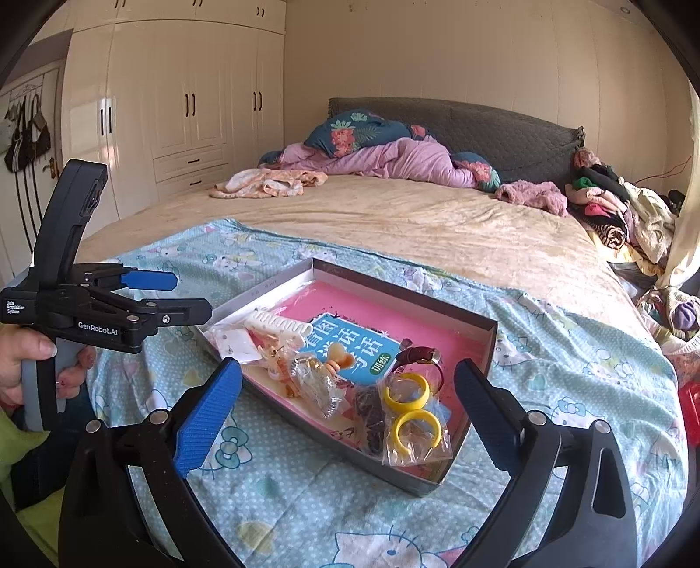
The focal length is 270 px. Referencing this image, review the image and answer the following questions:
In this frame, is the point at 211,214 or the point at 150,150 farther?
the point at 150,150

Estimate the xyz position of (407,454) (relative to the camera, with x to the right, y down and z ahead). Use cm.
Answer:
(4.2, 12.0, 16.2)

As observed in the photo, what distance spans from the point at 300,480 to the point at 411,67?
8.556 feet

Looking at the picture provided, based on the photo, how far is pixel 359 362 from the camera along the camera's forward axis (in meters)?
0.291

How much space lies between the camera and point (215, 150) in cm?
204.3

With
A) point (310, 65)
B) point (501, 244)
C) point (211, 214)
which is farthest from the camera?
point (310, 65)

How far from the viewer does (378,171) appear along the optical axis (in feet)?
4.780

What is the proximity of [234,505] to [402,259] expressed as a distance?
473mm

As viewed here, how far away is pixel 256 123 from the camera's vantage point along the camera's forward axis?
2.304 meters

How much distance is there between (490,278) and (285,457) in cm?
47.1

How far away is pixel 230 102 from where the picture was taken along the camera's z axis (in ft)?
6.313

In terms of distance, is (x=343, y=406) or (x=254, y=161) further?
(x=254, y=161)

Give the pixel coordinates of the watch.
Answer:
[419, 356]

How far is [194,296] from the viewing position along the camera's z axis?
403 mm

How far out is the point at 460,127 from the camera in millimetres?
1615

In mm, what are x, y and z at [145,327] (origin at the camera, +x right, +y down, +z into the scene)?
(-109, 22, 114)

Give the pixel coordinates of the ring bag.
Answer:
(411,420)

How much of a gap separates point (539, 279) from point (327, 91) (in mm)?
2631

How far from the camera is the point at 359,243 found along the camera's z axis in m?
0.594
